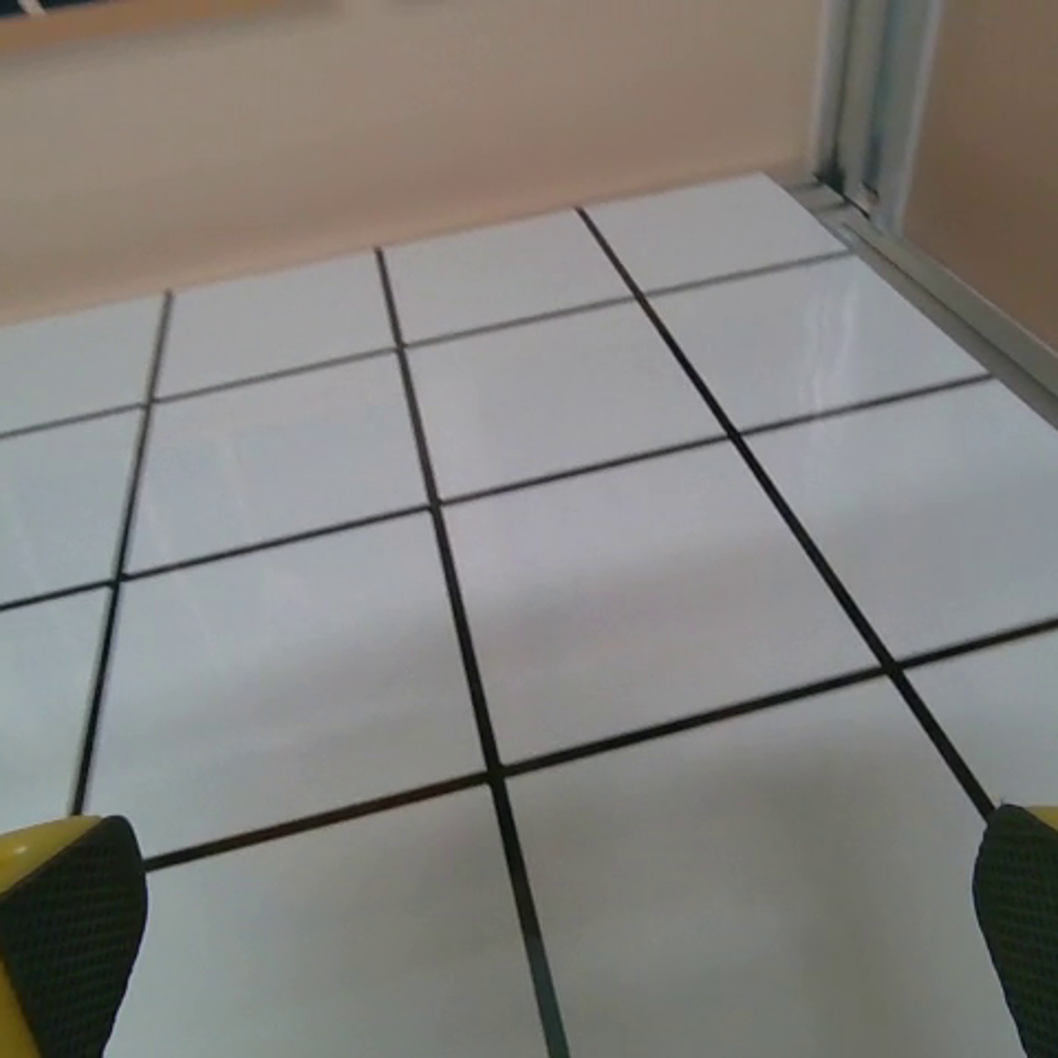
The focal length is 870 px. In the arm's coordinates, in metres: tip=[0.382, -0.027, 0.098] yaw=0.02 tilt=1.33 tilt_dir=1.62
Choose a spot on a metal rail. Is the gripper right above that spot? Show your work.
Metal rail: pixel (1028, 375)
Going straight down, the gripper lands: below the image
Offset right in the image ≈ 0.157 m
Offset up in the image ≈ 0.216 m
Image right, in the arm's axes = (cos(yaw), sin(yaw)) = (cos(0.02), sin(0.02)) = (1.000, 0.020)
Image up, in the arm's axes = (-sin(yaw), cos(yaw)) = (-0.020, 1.000)
Move = offset right × image right + offset up × image up = 0.157 × (1.000, 0.020) + 0.216 × (-0.020, 1.000) = (0.153, 0.219) m
Target = tip + move = (0.382, -0.027) + (0.153, 0.219) = (0.535, 0.192) m
Distance to move = √(0.153² + 0.219²) = 0.267 m
Lined up (within 0.02 m)? 0.267 ≥ 0.02, so no
